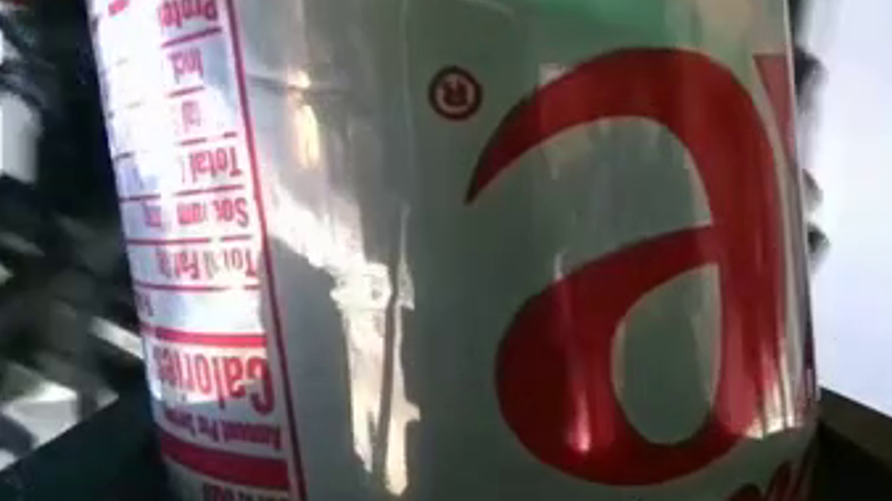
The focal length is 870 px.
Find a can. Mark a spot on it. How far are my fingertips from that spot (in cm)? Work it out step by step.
Where the fingertips would meet: at (495, 413), depth ~ 10.9 cm
Can: at (455, 238), depth ~ 6.5 cm
Ahead = object depth - fingertip depth = 6.5 - 10.9 = -4.4 cm
Right of the fingertips ~ -0.7 cm
Down from the fingertips ~ -2.1 cm
Distance = sqrt(ahead**2 + right**2 + down**2) = sqrt((-4.4)**2 + (-0.7)**2 + (-2.1)**2) = 4.9 cm
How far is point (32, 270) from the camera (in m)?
0.340
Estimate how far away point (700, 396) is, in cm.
7.0
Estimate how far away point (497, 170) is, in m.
0.064
